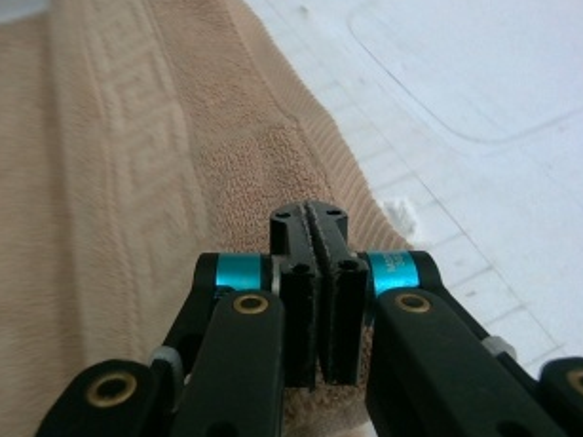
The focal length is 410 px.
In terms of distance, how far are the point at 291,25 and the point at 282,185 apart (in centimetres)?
17.2

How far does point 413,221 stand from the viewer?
0.656 ft

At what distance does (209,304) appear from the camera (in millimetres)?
80

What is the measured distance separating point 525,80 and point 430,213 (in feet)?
0.383

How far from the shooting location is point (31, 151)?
218mm

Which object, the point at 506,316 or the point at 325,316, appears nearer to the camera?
the point at 325,316

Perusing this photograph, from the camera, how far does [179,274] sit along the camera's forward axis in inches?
6.01

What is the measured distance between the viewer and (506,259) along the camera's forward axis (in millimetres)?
189

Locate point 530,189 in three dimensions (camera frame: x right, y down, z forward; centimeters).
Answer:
(11.6, -1.4, 21.0)

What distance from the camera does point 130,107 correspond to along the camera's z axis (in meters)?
0.200

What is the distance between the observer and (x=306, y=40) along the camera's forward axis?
0.900 ft

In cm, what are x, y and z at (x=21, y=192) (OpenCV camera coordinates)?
(-14.0, -1.3, 20.3)

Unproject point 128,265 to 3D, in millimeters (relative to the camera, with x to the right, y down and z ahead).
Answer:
(-66, 19, 163)

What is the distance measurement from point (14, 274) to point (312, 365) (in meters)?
0.163

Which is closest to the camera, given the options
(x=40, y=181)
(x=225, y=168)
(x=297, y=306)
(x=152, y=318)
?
(x=297, y=306)

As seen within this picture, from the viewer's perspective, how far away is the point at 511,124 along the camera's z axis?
23.3cm

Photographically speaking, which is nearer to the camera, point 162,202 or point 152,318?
point 152,318

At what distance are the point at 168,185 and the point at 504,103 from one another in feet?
0.630

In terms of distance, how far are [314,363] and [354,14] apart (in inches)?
10.63

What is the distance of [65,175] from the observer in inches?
7.57

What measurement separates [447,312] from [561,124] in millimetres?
212

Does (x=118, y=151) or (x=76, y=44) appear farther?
(x=76, y=44)

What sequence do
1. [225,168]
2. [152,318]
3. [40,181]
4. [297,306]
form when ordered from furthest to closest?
[40,181]
[225,168]
[152,318]
[297,306]
